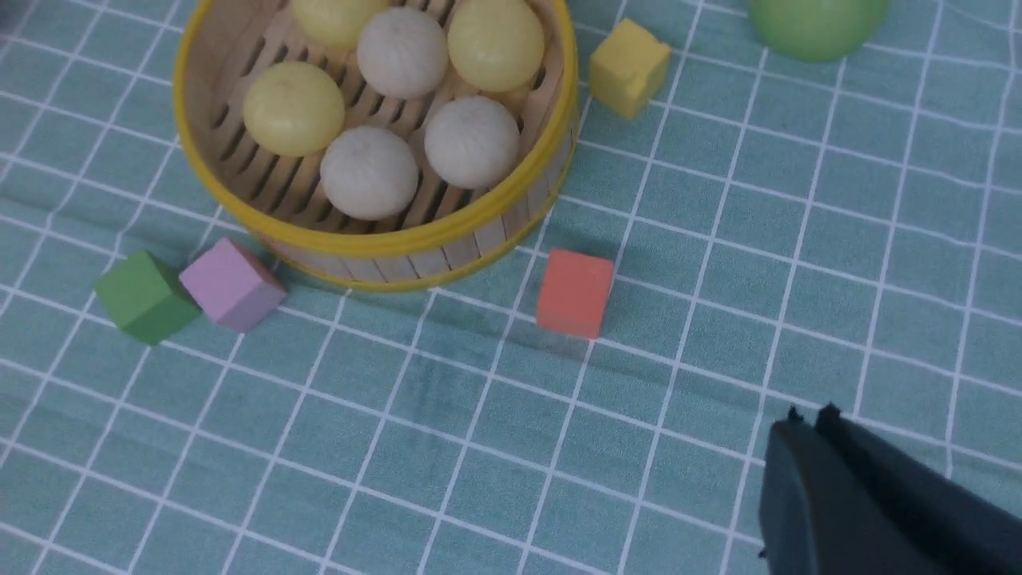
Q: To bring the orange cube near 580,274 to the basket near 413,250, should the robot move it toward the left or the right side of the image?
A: Left
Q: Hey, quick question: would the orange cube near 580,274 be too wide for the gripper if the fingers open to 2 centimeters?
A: Yes
